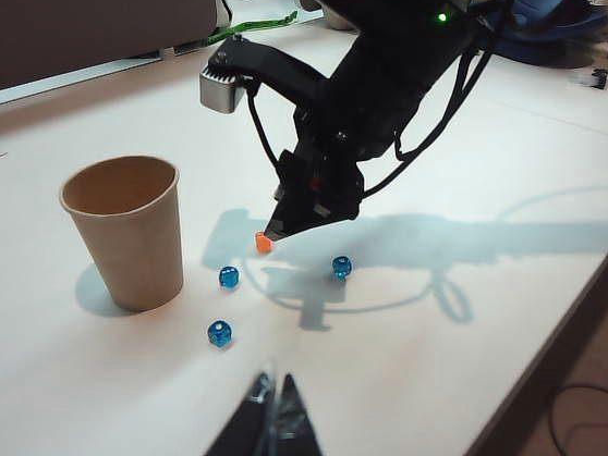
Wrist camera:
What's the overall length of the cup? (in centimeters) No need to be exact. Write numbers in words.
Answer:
Eleven centimetres.
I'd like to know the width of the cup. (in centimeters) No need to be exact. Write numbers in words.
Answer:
Six centimetres.
